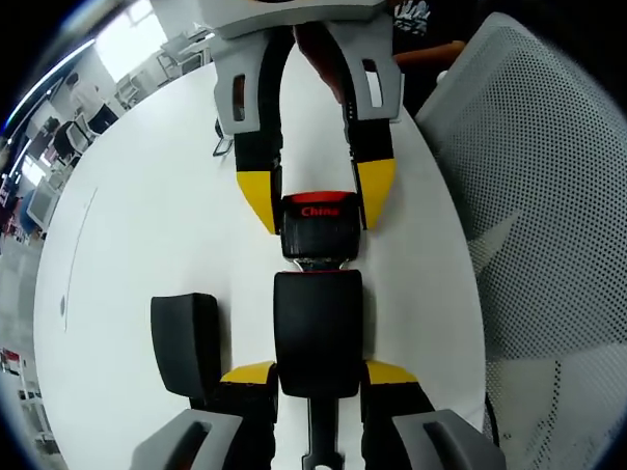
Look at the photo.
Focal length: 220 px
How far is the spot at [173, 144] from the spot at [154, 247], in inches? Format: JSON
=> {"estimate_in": 6.4}
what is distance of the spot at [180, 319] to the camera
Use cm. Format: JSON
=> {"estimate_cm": 11.8}
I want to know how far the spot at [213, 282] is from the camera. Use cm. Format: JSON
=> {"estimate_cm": 15.8}
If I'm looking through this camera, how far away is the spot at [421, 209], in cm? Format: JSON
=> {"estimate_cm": 16.0}
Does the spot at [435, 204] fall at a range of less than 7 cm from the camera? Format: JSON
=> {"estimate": false}
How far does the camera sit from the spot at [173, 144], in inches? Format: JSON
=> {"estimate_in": 9.9}
